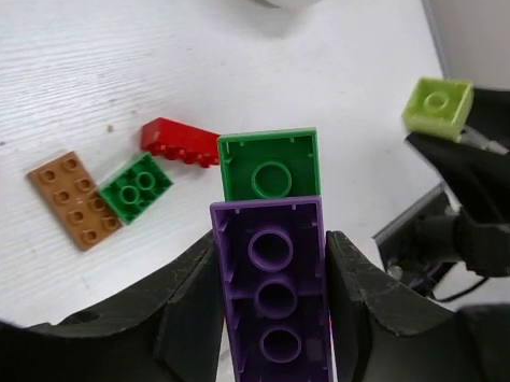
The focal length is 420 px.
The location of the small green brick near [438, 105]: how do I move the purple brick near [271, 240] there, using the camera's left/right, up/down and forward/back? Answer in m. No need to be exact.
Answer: 0.09 metres to the right; 0.07 metres up; 0.12 metres forward
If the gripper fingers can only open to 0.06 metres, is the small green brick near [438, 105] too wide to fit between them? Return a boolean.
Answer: false
